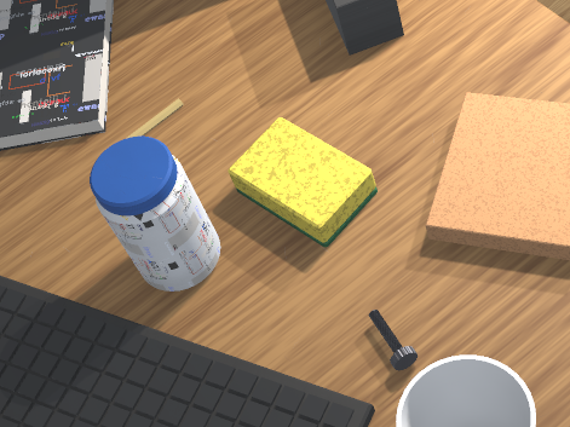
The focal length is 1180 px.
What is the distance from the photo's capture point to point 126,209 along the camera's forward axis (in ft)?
2.705

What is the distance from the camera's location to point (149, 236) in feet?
2.781

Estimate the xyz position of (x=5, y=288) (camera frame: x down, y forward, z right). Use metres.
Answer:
(0.059, 0.936, -0.219)

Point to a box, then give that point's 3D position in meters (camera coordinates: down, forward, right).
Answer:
[522,176], at (-0.028, 0.878, 0.177)

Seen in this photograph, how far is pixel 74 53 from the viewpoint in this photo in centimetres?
106.3

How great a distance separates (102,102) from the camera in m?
1.036

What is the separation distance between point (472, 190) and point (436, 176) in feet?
0.154

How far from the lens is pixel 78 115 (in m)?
1.020

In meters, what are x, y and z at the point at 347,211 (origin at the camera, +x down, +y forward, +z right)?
(-0.002, 0.903, 0.048)

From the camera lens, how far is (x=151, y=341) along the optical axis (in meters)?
0.877

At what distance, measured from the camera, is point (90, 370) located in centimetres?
87.6

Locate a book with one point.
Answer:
[32, 56]

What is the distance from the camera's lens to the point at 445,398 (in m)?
0.749
